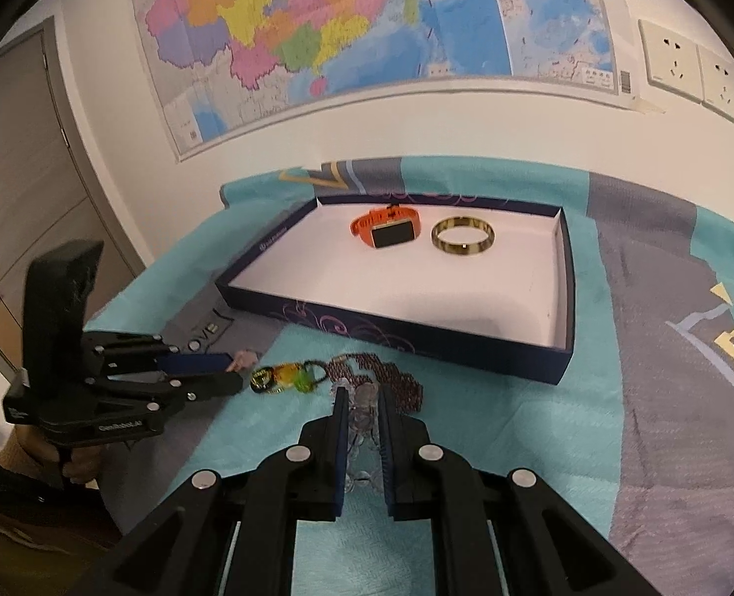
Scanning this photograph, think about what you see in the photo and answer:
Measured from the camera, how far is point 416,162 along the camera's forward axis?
15.25 inches

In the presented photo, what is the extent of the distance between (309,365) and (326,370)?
0.014 m

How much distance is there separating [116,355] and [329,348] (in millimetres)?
163

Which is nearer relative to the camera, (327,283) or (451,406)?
(451,406)

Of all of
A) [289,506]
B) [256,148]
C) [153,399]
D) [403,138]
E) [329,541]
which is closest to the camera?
[289,506]

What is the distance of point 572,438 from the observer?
0.123 meters

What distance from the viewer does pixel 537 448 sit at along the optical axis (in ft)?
0.415

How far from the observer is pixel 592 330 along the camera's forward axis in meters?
0.171

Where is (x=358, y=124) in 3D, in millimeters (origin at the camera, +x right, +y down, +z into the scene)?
(-11, -262, 402)

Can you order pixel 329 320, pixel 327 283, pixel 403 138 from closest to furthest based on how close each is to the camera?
1. pixel 329 320
2. pixel 327 283
3. pixel 403 138

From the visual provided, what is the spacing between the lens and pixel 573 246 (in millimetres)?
240

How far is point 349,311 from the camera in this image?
0.196 m

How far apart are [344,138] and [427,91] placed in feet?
0.510

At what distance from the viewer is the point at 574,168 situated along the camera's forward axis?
11.37 inches

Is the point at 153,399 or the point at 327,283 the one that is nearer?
the point at 153,399

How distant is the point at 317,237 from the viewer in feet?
1.161

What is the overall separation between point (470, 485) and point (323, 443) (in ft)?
0.147

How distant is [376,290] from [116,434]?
0.216 meters

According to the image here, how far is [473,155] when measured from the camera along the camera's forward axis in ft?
1.167

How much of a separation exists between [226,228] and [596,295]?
527 millimetres

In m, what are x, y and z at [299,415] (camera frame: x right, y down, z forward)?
(-0.042, 0.074, 0.178)

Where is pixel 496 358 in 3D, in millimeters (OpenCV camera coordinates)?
(74, 34, 160)

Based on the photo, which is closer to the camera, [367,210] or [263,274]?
[263,274]
